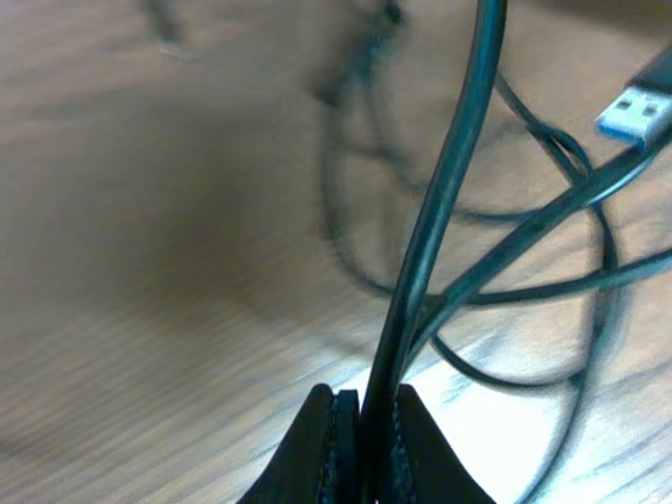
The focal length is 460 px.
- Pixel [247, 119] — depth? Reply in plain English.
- Seen from the camera, pixel [247, 119] lies at a depth of 0.204m.
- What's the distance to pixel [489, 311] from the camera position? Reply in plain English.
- Pixel [489, 311] sits 0.197m from the camera.
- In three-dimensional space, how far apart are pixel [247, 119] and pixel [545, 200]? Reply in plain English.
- distance from pixel [247, 119] to pixel [545, 200] is roughly 0.140m
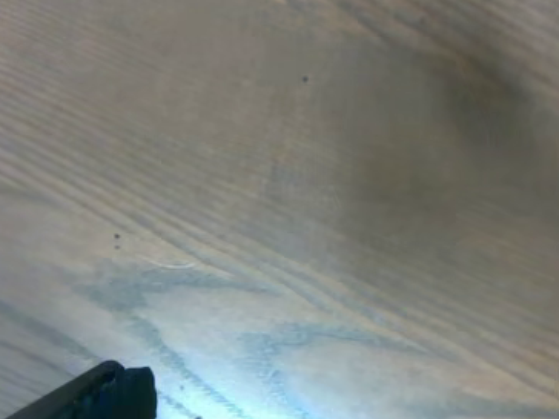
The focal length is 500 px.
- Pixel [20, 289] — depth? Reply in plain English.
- Seen from the camera, pixel [20, 289] lies at a depth of 0.330m.
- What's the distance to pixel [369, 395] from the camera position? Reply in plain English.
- Pixel [369, 395] sits 0.299m from the camera.
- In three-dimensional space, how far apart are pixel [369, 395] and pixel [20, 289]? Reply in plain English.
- distance from pixel [369, 395] to pixel [20, 289] is roughly 0.222m
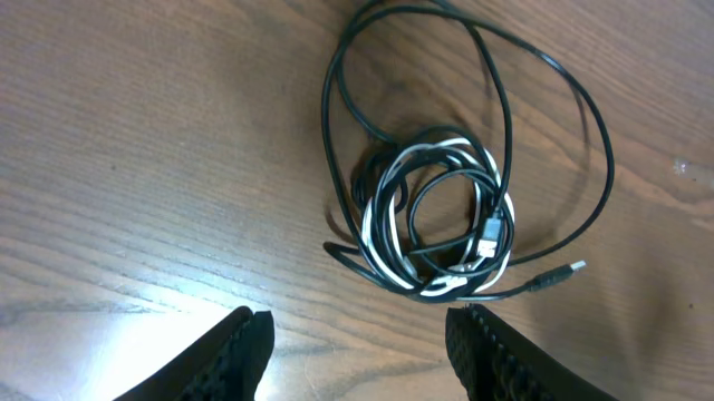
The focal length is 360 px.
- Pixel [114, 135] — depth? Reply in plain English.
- Seen from the camera, pixel [114, 135] lies at a depth of 0.202m.
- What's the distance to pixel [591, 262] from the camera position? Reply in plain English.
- Pixel [591, 262] sits 0.309m from the camera.
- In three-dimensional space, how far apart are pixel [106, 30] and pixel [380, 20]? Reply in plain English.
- distance from pixel [106, 30] to pixel [380, 20] is roughly 0.164m
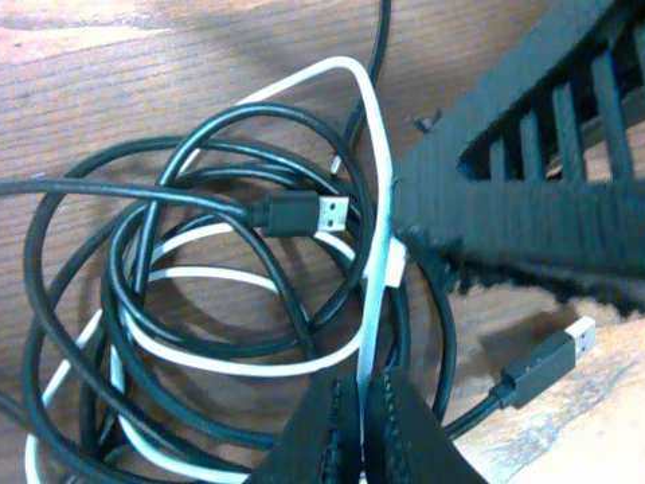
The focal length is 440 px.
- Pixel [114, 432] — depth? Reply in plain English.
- Seen from the camera, pixel [114, 432] lies at a depth of 0.148m.
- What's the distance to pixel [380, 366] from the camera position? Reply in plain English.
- Pixel [380, 366] sits 0.149m from the camera.
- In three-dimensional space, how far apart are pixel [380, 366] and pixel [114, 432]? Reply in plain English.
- distance from pixel [380, 366] to pixel [114, 432] is roughly 0.090m
